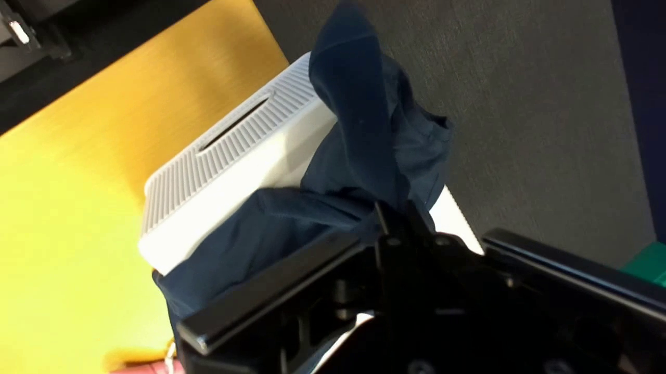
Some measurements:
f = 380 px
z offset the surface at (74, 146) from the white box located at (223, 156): 76 millimetres
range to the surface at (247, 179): 343 millimetres
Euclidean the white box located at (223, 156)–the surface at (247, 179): 44 millimetres
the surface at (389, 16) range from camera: 1272 millimetres
